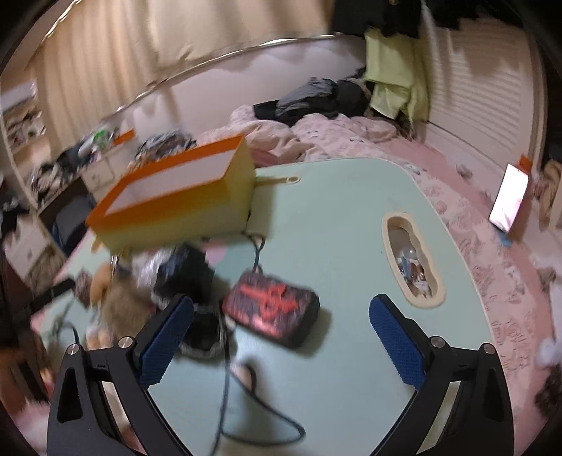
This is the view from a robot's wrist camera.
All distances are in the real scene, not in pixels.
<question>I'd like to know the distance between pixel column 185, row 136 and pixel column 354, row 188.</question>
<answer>About 1489 mm.</answer>
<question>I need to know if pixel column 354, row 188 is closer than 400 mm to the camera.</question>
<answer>Yes.</answer>
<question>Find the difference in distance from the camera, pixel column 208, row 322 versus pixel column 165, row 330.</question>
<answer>About 58 mm.</answer>
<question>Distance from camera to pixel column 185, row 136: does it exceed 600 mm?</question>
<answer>Yes.</answer>
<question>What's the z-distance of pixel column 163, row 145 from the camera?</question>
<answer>About 1258 mm.</answer>
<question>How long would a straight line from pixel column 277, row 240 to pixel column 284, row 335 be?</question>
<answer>About 105 mm.</answer>
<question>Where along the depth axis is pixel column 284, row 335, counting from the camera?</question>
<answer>About 115 mm.</answer>
